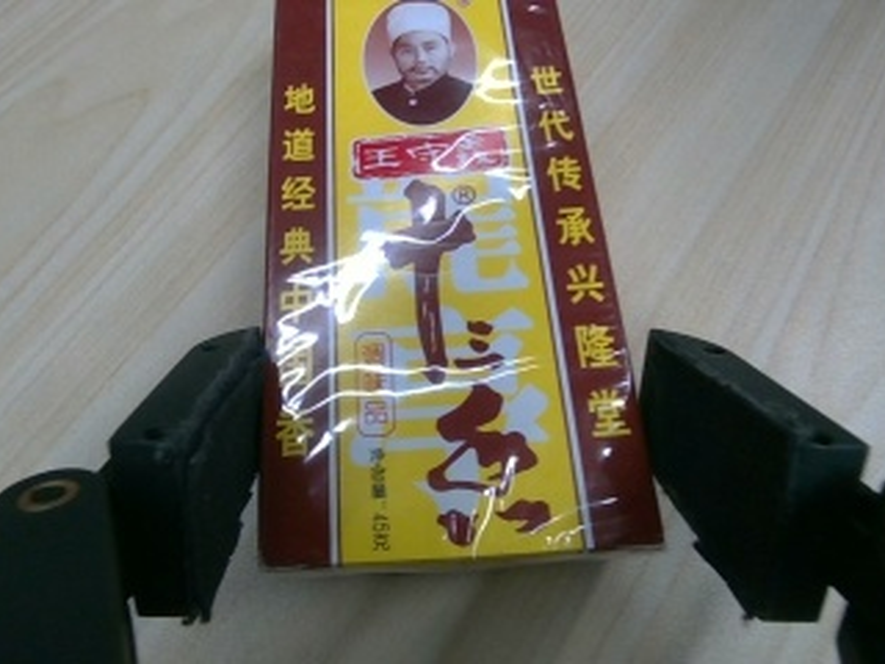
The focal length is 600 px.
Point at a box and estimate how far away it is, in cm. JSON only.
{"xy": [452, 278], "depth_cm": 10.0}
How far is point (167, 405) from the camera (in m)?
0.07
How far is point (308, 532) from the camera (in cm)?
7.7
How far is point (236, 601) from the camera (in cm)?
10.8
